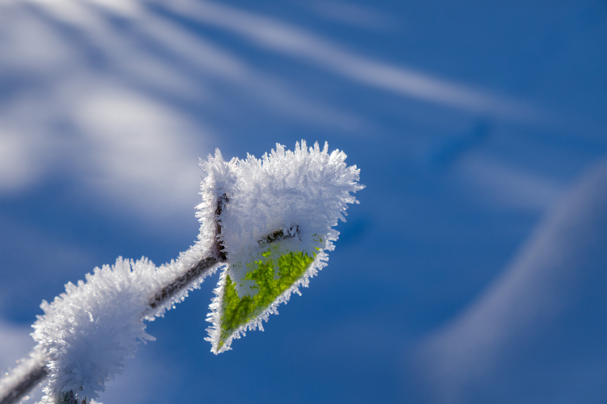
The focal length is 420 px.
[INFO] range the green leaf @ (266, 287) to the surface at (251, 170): 0.6 inches
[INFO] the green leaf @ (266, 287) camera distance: 2.2 inches
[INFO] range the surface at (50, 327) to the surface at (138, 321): 0.4 inches
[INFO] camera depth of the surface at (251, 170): 2.0 inches
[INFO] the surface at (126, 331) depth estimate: 1.9 inches
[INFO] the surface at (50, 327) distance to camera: 1.9 inches
